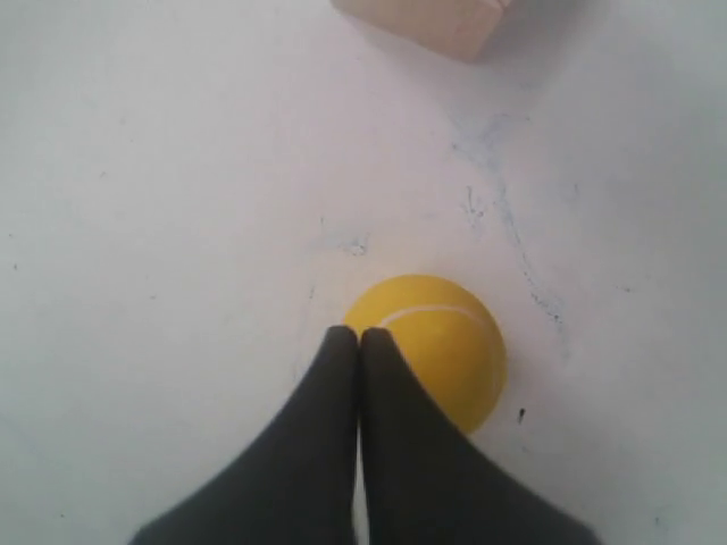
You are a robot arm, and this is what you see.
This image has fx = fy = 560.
My fingers vs the cube at pixel x=439, y=24: how far apart, left to right (m)? Reply in plain English. 0.029 m right or so.
Still short of the cube at pixel x=439, y=24 after the jaws advance 0.3 m straight ahead? no
Please report the up or down distance, in the wrist camera image, between the gripper's pointing line and the cube at pixel x=439, y=24. I need it in m. Reply in plain English. 0.077 m up.
